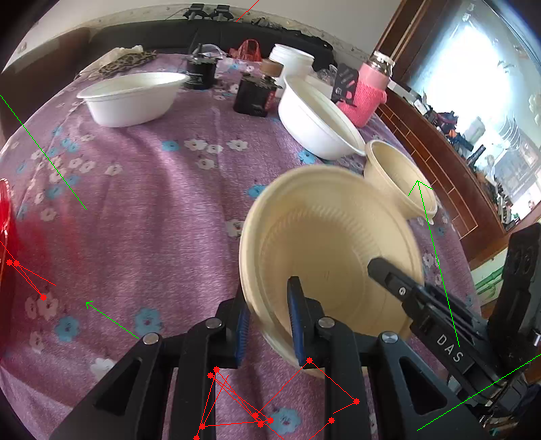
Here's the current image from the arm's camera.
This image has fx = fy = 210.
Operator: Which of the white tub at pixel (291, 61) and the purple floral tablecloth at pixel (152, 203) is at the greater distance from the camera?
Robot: the white tub
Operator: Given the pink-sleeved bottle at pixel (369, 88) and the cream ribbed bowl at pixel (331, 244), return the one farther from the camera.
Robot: the pink-sleeved bottle
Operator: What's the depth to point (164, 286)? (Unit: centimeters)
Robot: about 12.6 cm
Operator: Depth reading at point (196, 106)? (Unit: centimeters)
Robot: about 25.3 cm
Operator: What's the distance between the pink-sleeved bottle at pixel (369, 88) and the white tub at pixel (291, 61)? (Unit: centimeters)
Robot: about 16.4 cm
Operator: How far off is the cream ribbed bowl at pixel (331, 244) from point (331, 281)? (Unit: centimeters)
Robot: about 3.0 cm
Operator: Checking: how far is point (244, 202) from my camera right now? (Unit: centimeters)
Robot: about 18.6 cm
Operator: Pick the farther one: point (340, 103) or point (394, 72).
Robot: point (394, 72)
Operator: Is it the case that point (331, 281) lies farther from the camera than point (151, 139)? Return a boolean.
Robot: false
